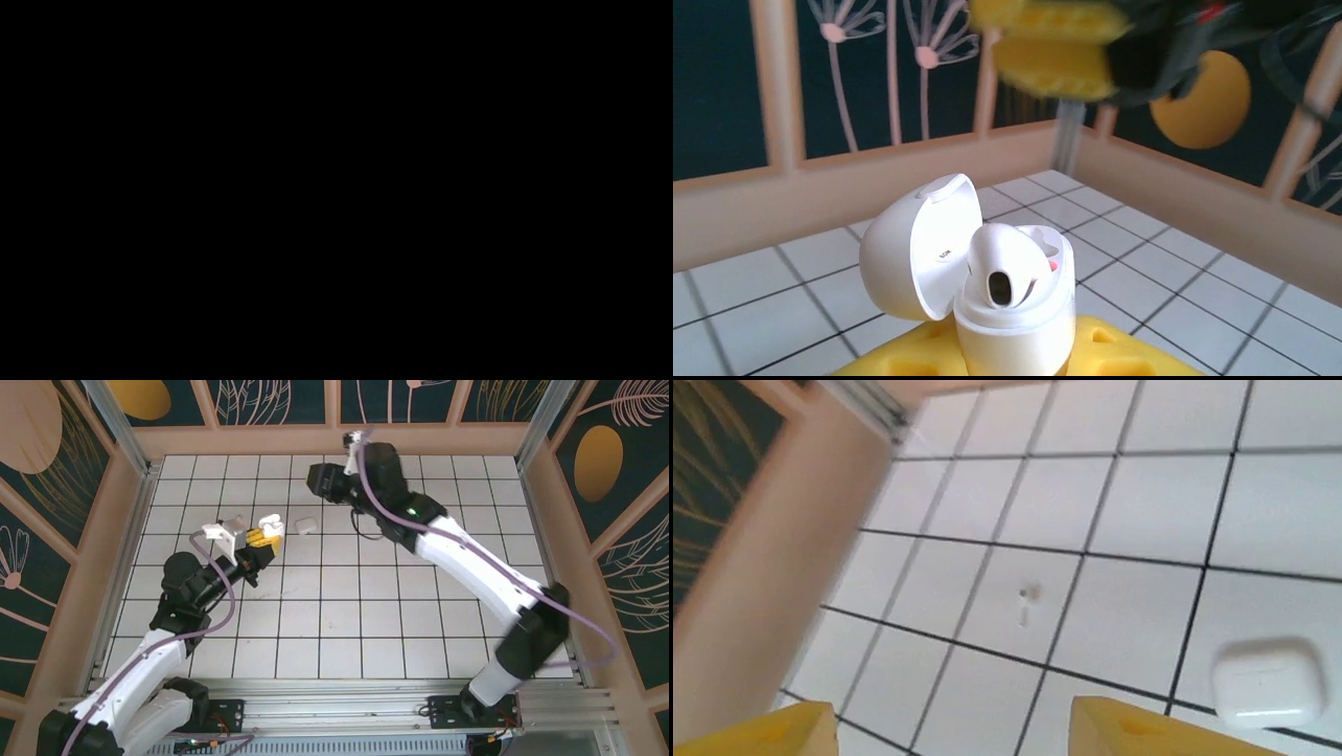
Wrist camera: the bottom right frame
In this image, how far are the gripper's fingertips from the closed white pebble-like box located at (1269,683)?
13.2 inches
